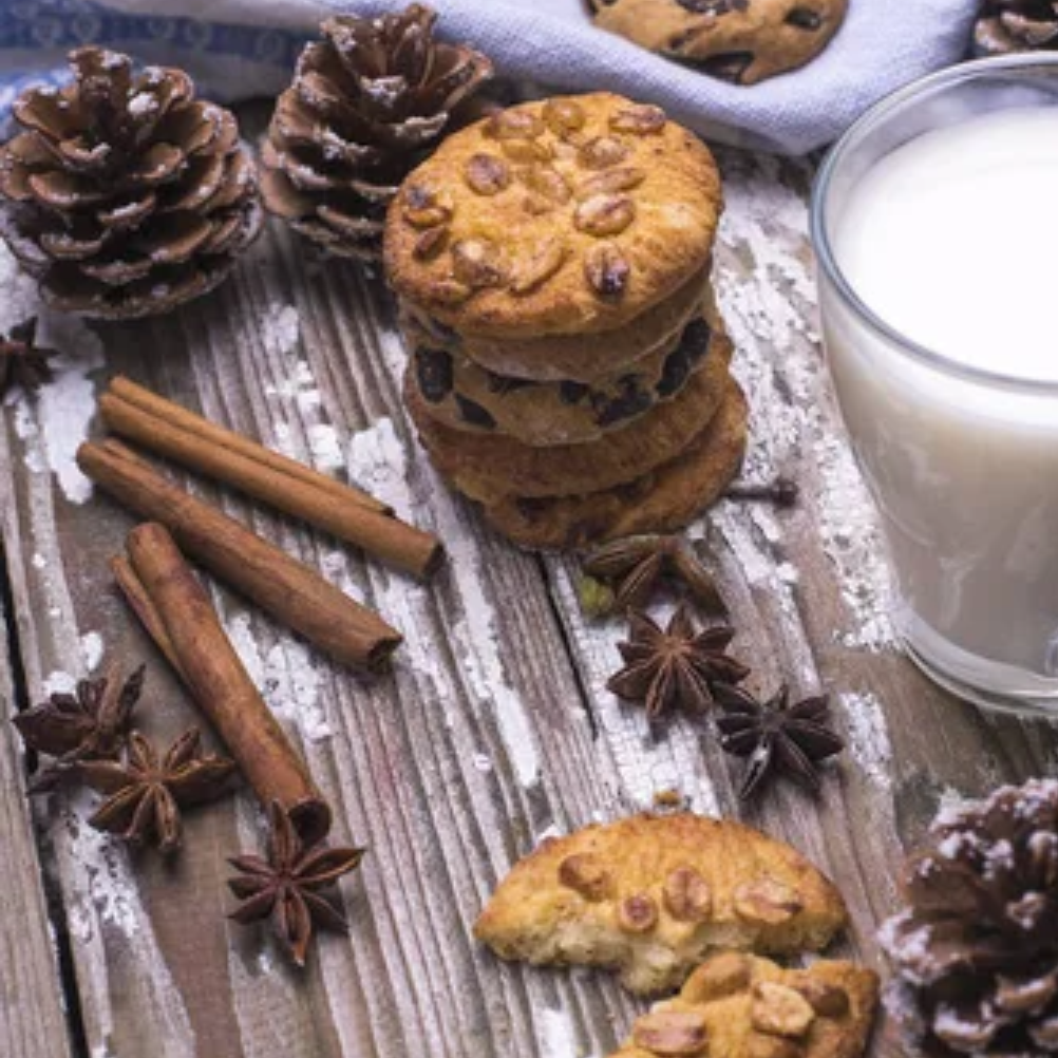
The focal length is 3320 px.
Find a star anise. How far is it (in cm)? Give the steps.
Location: (293, 885)
Endpoints: (277, 803), (299, 964)
Size in pixels = sqrt((299 - 277)^2 + (964 - 803)^2) = 162 px
Physical size: about 2.8 cm
Depth = focal length * physical size / size in pixels = 3320 * 2.8 / 162 = 57.4 cm
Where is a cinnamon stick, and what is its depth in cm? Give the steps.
Location: (267, 476)
Endpoints: (102, 394), (438, 562)
Size in pixels = sqrt((438 - 102)^2 + (562 - 394)^2) = 376 px
Physical size: about 7.2 cm
Depth = focal length * physical size / size in pixels = 3320 * 7.2 / 376 = 63.6 cm
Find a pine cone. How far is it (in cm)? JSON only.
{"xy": [1056, 970], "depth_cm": 51.8}
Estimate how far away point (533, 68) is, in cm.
69.6
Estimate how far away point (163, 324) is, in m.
0.683
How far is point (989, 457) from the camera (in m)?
0.542
